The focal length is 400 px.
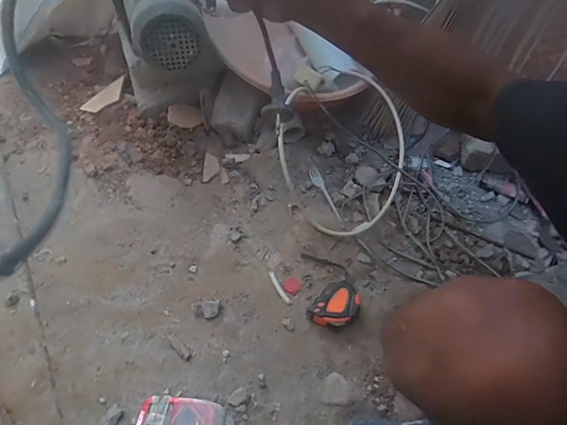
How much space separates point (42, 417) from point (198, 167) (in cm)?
53.0

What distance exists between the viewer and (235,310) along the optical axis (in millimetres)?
722

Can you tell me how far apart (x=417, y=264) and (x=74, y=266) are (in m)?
0.643

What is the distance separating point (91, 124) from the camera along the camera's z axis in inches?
38.50

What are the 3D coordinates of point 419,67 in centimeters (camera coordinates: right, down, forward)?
(14.3, -15.3, 41.4)

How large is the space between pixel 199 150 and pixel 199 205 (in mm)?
152

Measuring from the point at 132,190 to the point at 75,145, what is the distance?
0.692 feet

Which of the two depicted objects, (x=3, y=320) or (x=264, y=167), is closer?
(x=3, y=320)

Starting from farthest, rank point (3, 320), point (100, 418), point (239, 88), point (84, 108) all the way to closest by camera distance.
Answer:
point (84, 108)
point (239, 88)
point (3, 320)
point (100, 418)

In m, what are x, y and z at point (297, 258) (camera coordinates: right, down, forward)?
(0.028, 0.091, 0.786)

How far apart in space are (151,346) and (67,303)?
0.549 feet

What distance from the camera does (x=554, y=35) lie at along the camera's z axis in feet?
2.462

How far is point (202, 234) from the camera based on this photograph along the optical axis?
0.821 m

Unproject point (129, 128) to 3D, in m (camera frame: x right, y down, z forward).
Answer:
(-0.351, -0.191, 0.942)

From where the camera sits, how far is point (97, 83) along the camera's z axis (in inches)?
42.05

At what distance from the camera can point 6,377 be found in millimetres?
645

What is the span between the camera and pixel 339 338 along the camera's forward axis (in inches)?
27.63

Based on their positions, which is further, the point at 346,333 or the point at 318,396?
the point at 346,333

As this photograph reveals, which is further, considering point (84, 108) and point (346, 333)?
point (84, 108)

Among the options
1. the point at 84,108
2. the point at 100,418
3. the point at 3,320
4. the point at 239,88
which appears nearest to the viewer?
the point at 100,418

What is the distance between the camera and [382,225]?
32.99 inches

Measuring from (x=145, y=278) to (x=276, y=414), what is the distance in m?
0.336

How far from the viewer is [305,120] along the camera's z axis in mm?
1007
